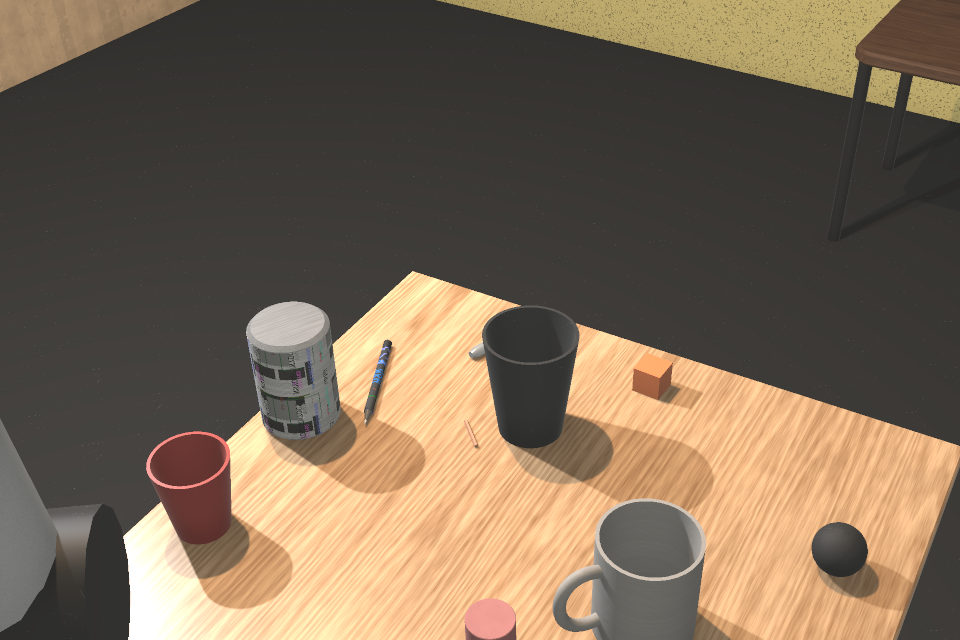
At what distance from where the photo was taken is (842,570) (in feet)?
2.979

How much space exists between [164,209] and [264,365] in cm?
192.1

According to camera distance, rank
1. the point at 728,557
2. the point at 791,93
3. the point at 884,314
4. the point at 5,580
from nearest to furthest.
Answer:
the point at 5,580 < the point at 728,557 < the point at 884,314 < the point at 791,93

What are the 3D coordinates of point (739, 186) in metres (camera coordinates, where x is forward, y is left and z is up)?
(2.849, -0.635, 0.327)

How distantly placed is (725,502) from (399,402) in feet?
1.048

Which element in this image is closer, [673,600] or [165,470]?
[673,600]

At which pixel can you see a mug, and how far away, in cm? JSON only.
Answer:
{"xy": [644, 552], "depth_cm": 90.5}

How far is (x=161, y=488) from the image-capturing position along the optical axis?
3.043 feet

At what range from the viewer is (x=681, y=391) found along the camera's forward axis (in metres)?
1.116

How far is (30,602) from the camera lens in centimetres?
64.0

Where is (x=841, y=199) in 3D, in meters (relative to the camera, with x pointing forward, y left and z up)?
(2.577, -0.800, 0.267)

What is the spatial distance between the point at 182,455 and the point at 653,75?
8.622 feet

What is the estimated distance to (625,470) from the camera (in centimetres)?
103.2

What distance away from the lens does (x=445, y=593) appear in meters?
0.926

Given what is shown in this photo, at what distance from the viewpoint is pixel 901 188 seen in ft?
9.259

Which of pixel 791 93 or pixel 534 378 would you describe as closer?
pixel 534 378

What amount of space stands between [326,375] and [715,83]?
2508 mm

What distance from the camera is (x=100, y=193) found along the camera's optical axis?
289.8 cm
